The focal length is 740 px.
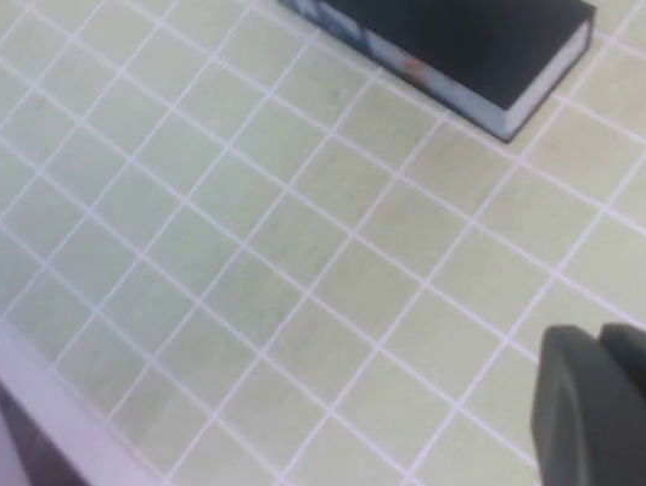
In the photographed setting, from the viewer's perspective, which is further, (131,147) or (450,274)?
(131,147)

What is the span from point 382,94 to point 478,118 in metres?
0.061

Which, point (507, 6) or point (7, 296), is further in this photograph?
point (7, 296)

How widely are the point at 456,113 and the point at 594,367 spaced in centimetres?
33.0

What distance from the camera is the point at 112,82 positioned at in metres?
0.493

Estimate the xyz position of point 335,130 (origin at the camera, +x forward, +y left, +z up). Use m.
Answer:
(0.426, -0.007, 0.065)

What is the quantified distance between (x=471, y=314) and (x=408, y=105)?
0.419 feet

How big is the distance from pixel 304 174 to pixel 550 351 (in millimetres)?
315

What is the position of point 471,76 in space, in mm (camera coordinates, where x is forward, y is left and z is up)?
(376, -75, 84)

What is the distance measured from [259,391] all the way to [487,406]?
120 mm

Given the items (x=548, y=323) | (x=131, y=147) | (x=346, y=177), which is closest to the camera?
(x=548, y=323)

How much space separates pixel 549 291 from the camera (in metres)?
0.370

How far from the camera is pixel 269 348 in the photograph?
0.403m

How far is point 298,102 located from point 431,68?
0.089 meters

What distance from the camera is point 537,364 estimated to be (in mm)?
360

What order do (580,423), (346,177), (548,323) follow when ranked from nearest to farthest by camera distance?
(580,423)
(548,323)
(346,177)

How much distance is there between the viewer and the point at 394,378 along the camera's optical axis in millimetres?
377

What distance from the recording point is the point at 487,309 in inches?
14.79

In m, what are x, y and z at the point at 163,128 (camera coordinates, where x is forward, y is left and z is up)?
(0.470, 0.101, 0.073)

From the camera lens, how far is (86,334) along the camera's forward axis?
43.8 centimetres

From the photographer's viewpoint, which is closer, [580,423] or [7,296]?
[580,423]

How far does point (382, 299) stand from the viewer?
0.394m

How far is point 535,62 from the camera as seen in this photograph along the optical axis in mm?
370
